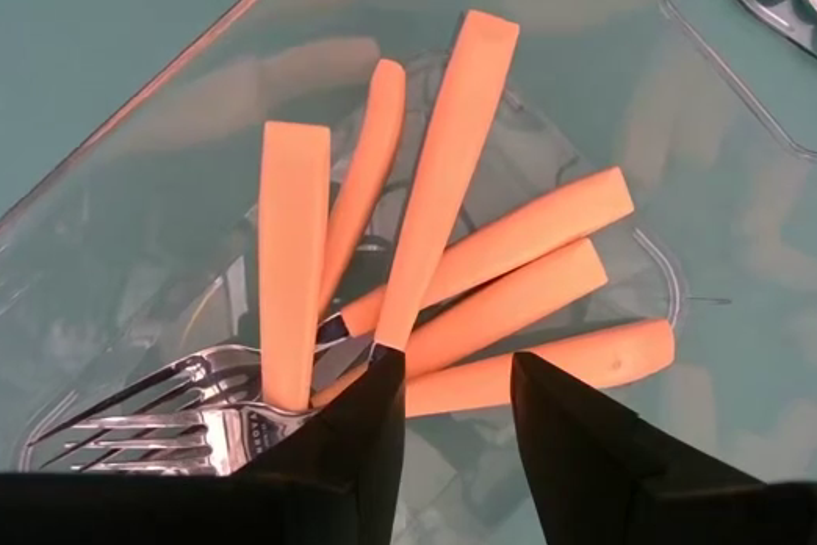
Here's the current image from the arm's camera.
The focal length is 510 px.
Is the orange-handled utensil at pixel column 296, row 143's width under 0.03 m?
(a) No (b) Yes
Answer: (b)
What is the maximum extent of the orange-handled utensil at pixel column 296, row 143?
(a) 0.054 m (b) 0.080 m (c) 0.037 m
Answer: (b)
